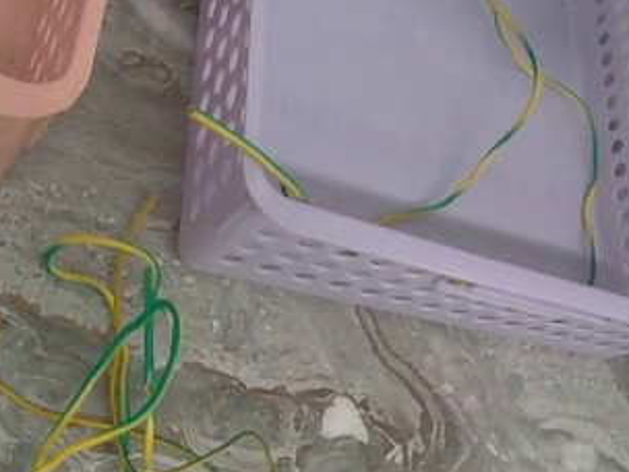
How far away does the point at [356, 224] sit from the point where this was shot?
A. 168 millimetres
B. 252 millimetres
B
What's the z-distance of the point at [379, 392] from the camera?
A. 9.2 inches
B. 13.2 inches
B
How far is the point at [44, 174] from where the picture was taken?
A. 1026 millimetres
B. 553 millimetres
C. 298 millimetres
C
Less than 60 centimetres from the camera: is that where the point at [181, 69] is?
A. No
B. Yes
B
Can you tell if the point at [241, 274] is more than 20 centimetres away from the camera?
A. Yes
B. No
A
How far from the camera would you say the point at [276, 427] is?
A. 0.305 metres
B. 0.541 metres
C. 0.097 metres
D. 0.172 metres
A
